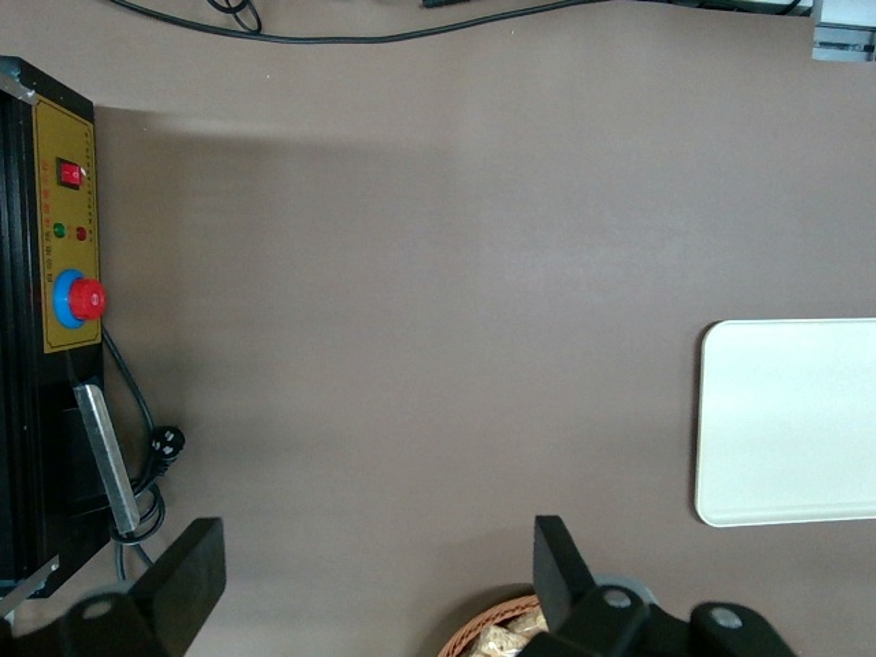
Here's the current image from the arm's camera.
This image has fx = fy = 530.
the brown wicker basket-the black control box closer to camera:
black control box
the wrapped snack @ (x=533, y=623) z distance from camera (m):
0.604
